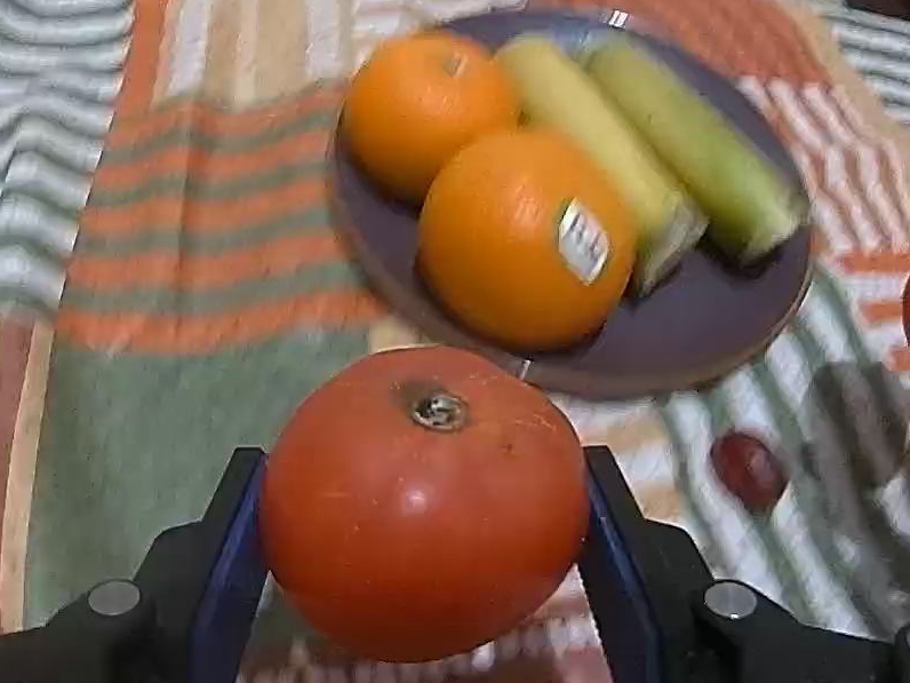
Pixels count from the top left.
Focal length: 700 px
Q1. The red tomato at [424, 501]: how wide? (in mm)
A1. That'd be about 46 mm.

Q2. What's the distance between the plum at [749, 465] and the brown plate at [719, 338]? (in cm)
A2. approx 5.0 cm

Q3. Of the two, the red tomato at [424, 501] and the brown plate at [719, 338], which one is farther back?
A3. The brown plate, it's more distant.

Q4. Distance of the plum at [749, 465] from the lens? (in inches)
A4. 7.5 in, roughly.

